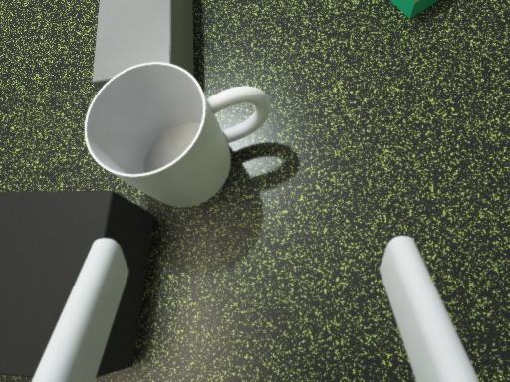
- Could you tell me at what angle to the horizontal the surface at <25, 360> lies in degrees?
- 0°
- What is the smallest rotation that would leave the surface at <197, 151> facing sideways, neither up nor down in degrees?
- 0°
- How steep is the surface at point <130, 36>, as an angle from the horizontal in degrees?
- 0°
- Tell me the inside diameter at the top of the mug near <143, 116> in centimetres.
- 7.2 centimetres
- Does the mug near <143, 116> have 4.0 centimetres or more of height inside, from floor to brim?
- yes
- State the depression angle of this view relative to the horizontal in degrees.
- 70°
